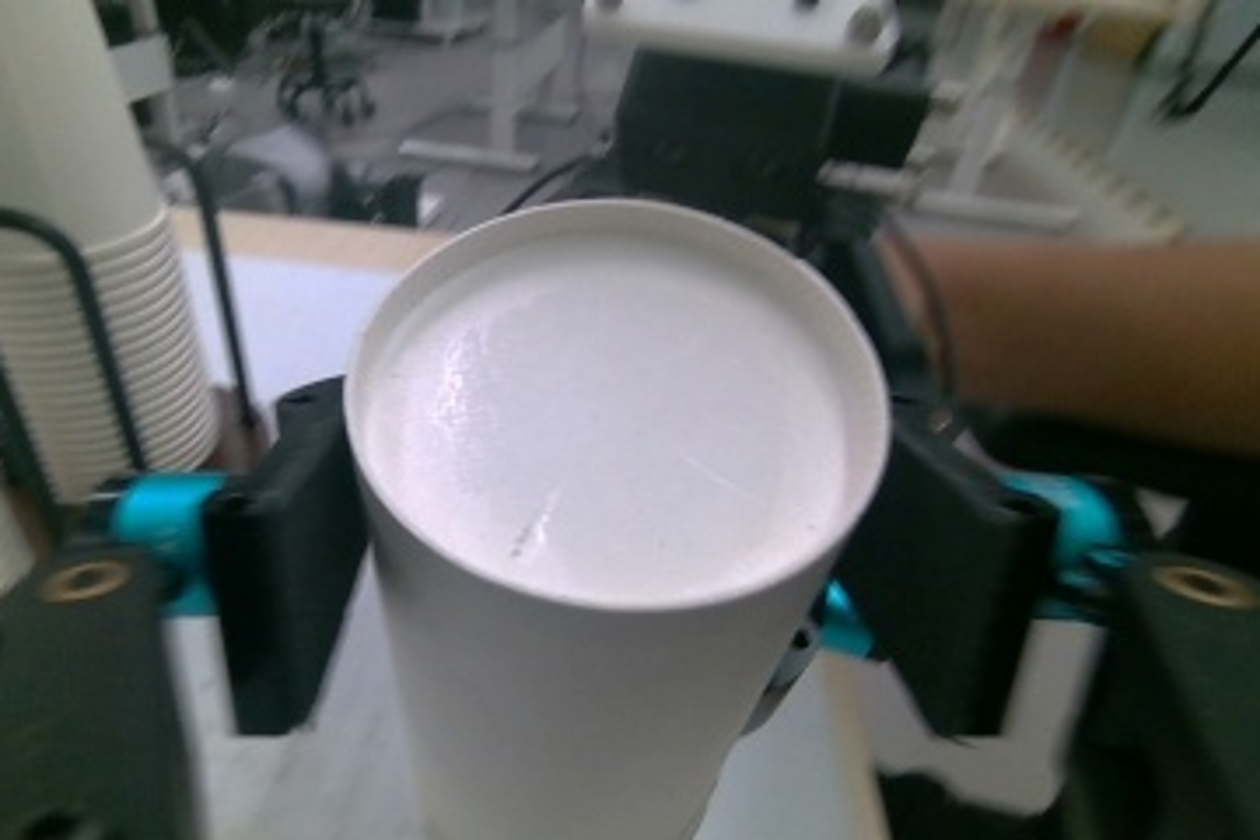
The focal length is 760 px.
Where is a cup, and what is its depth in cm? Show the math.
Location: (624, 421)
Edges: (369, 519), (855, 519)
Apparent size = 855 - 369 = 486 px
True size ≈ 5.0 cm
Distance = focal length × true size / apparent size = 760 × 5.0 / 486 = 7.8 cm
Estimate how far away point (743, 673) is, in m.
0.082
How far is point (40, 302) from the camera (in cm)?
23.7
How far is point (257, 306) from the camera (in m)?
0.447
